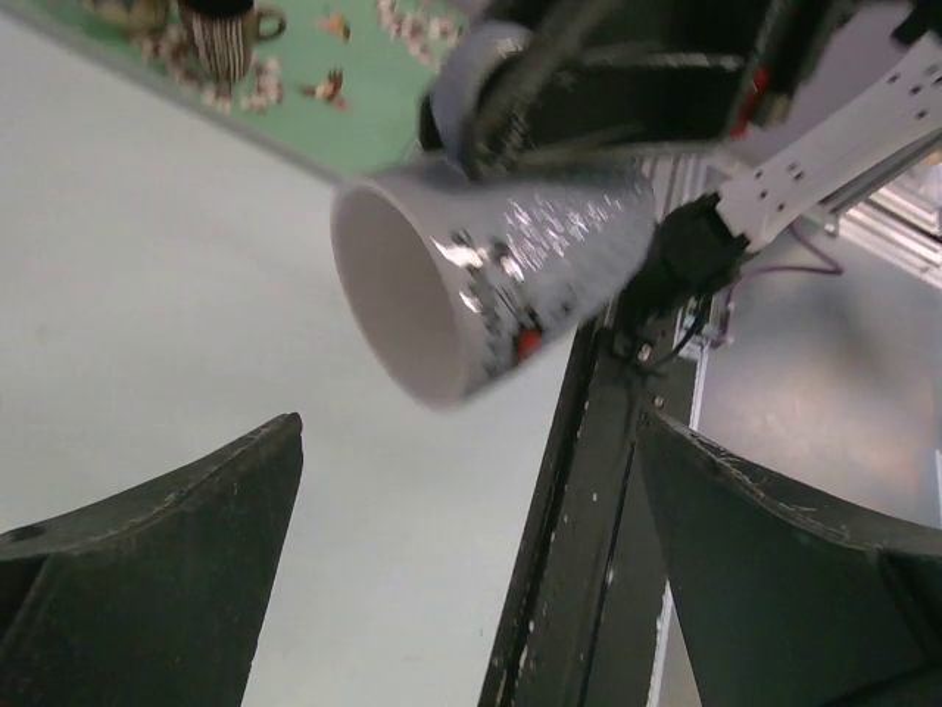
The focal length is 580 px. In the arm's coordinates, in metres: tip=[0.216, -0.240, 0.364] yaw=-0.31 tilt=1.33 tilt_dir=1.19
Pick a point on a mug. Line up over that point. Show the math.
Mug: at (462, 273)
Where the gripper would land: (348, 560)
Gap right in the picture ≈ -0.009 m, ignoring height (the point only appears right of the landing spot because of the viewpoint)
Gap up in the picture ≈ 0.026 m
Picture right, in the arm's axes = (cos(yaw), sin(yaw)) = (cos(-0.31), sin(-0.31)) = (0.952, -0.305)
Picture up, in the arm's axes = (-sin(yaw), cos(yaw)) = (0.305, 0.952)
Move = gap right * picture right + gap up * picture up = -0.009 * (0.952, -0.305) + 0.026 * (0.305, 0.952) = (-0.001, 0.027) m
Goal = tip + move = (0.216, -0.240) + (-0.001, 0.027) = (0.215, -0.213) m
Distance to move = sqrt((-0.001)^2 + 0.027^2) = 0.027 m
Lined up to begin with (within 0.02 m)? 0.027 >= 0.02, so no
